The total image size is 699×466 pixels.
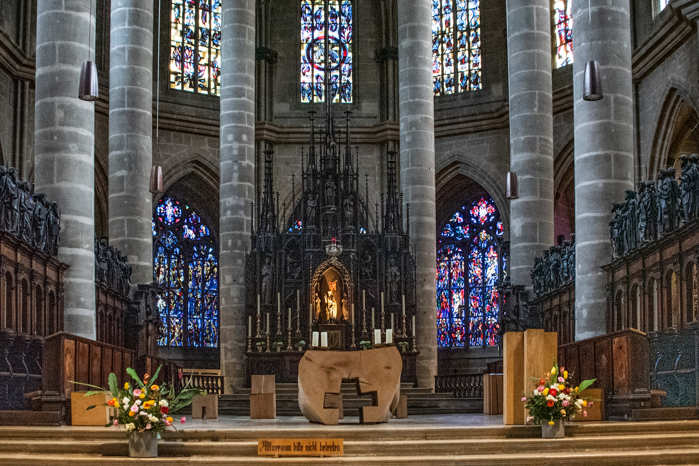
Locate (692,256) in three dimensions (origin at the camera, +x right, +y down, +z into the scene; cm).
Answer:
(464, 32, 1295)

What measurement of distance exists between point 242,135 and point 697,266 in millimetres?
15006

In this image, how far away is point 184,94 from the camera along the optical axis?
3231 centimetres

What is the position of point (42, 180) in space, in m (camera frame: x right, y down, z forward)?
(-4.95, -0.85, 15.46)

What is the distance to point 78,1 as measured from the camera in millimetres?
16047

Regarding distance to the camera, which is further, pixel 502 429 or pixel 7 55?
pixel 7 55

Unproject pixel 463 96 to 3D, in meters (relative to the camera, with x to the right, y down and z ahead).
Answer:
(3.92, -4.69, 33.03)

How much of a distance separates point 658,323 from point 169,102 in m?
21.3

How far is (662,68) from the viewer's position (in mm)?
25234

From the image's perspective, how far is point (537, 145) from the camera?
2211 centimetres

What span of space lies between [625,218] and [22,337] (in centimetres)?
919

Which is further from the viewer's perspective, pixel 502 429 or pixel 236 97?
pixel 236 97

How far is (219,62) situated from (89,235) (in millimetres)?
18080

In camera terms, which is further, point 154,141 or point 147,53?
point 154,141

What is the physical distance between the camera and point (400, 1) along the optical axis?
26.2 meters

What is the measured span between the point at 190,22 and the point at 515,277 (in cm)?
1636

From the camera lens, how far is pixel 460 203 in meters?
33.3

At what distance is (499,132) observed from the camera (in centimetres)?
3203

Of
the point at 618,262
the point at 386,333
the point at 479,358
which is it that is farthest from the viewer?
the point at 479,358

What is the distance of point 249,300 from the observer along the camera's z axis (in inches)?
928

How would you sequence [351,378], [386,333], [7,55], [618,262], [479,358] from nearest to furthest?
[351,378]
[618,262]
[386,333]
[7,55]
[479,358]

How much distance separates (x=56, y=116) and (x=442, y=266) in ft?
62.8

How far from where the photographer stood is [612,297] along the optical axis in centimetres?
1552
